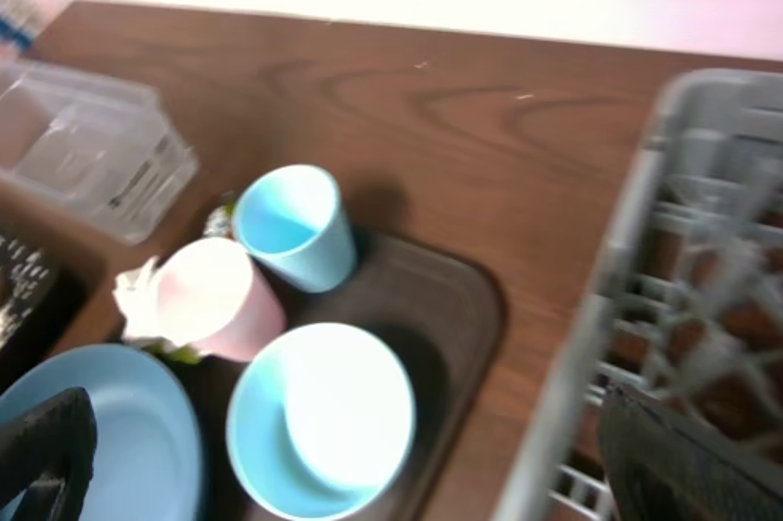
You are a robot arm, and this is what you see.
**Question:** Depth of the pink cup at (218, 310) from the viewer, in millimeters? Return JSON.
**Answer:** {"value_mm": 328}

**Question:** From the tips of the fingers, how far forward along the approach axis is the light blue cup at (290, 228), in millimeters? Return JSON.
**Answer:** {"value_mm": 290}

**Question:** Should the TCP slide left or right to align with the light blue cup at (290, 228)? Return JSON.
**Answer:** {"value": "left"}

**Question:** If I wanted my jaws lined up with the pink cup at (218, 310), how far would I slide sideways, in millimeters? Return JSON. Count left as positive.
**Answer:** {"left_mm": 88}

